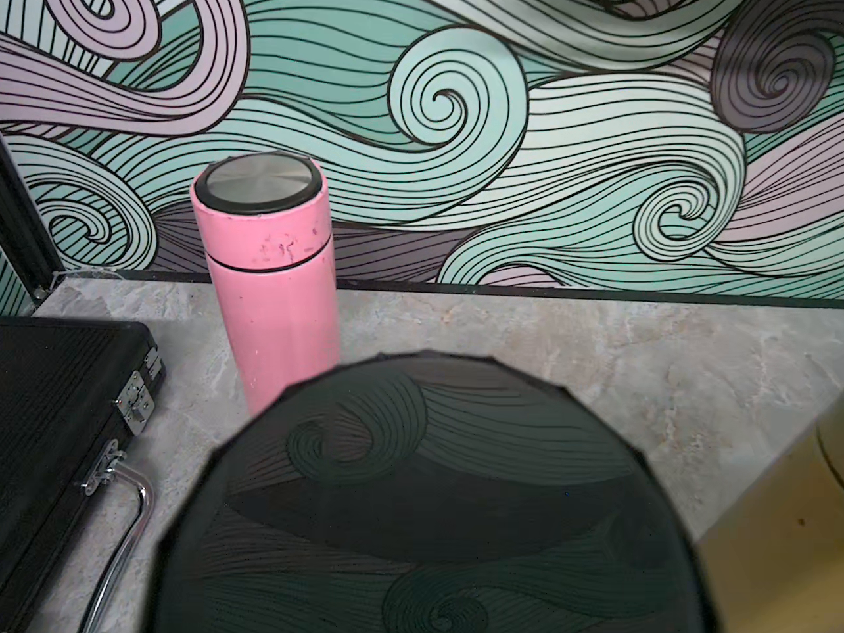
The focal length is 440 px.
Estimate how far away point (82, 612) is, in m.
0.264
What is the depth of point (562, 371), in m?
0.432
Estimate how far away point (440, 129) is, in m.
0.446
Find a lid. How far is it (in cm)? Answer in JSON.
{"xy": [270, 182], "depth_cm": 21.2}
